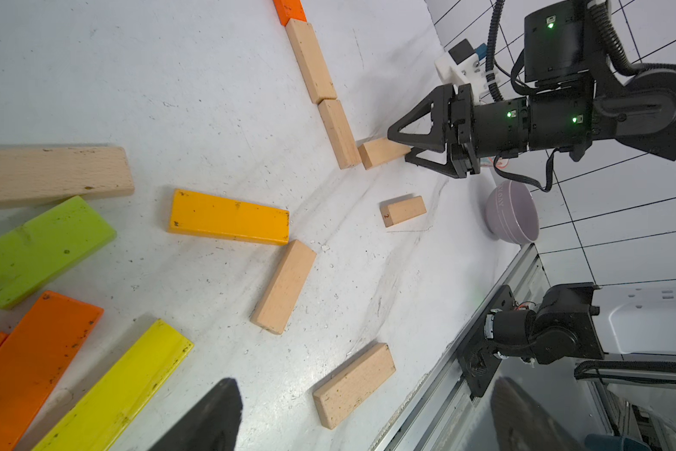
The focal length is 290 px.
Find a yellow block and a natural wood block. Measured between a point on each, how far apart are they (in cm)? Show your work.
Yellow block: pixel (77, 443), depth: about 15.4 cm
Natural wood block: pixel (337, 398), depth: about 25.5 cm
Gap in the image plane: about 13.6 cm
Depth gap = 25.5 - 15.4 = 10.1 cm
Straight-line distance = sqrt(gap in the image plane^2 + depth gap^2) = sqrt(13.6^2 + 10.1^2) = 16.9 cm
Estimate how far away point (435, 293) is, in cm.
40.0
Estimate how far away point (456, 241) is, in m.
0.465
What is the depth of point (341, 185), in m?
0.335
